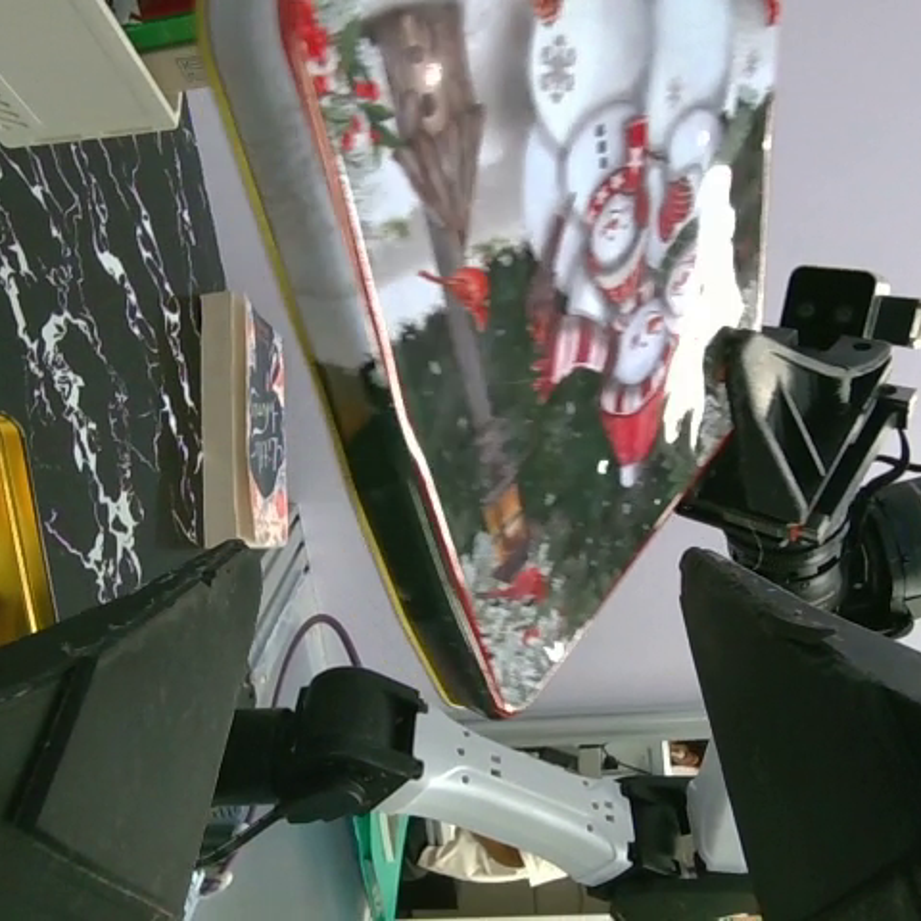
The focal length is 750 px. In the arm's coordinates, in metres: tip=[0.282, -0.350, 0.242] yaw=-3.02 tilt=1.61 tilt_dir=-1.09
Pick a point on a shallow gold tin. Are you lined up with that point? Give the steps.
Shallow gold tin: at (8, 599)
Going straight down, the gripper lands at: (450, 566)
Offset right in the picture ~ 0.077 m, after correcting for the viewing angle (in raw pixels, the point is left of the landing spot)
Offset up in the picture ~ 0.108 m, after correcting for the viewing angle (in raw pixels, the point is below the landing spot)
Picture right, in the arm's axes = (cos(yaw), sin(yaw)) = (cos(-3.02), sin(-3.02)) = (-0.993, -0.121)
Picture up, in the arm's axes = (-sin(yaw), cos(yaw)) = (0.121, -0.993)
Move = offset right * picture right + offset up * picture up = 0.077 * (-0.993, -0.121) + 0.108 * (0.121, -0.993) = (-0.063, -0.117) m
Target = tip + move = (0.282, -0.350) + (-0.063, -0.117) = (0.219, -0.467) m
Length of the move = sqrt((-0.063)**2 + (-0.117)**2) = 0.133 m
Lined up (within 0.02 m)? 0.133 >= 0.02, so no
